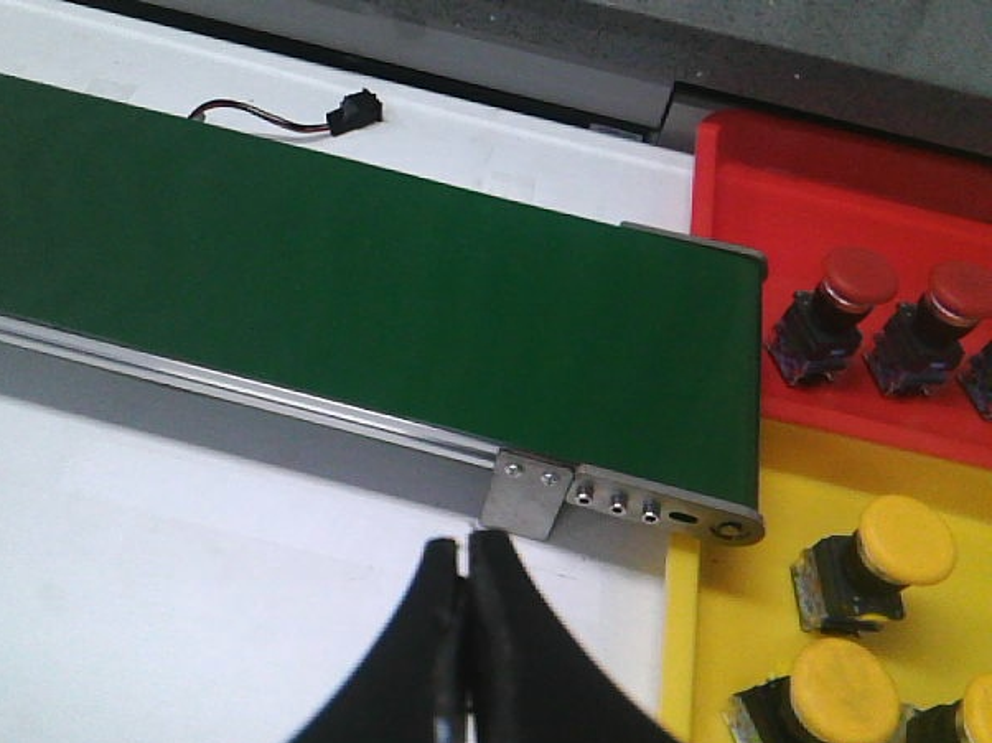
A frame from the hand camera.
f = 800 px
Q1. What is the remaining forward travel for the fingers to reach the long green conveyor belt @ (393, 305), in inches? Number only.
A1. 10.7

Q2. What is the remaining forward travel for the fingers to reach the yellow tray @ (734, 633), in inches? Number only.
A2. 8.3

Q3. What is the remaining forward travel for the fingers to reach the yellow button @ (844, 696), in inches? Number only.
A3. 5.2

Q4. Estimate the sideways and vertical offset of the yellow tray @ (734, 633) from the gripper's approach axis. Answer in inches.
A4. right 4.9 and down 6.8

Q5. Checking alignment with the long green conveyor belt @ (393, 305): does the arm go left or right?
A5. left

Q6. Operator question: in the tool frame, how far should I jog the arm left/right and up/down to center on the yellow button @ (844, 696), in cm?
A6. right 13.5 and down 13.7

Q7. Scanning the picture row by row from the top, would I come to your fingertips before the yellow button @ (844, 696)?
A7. yes

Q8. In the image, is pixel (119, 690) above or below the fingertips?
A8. below

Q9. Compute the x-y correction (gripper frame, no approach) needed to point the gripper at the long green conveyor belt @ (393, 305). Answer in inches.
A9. left 1.3 and down 1.2

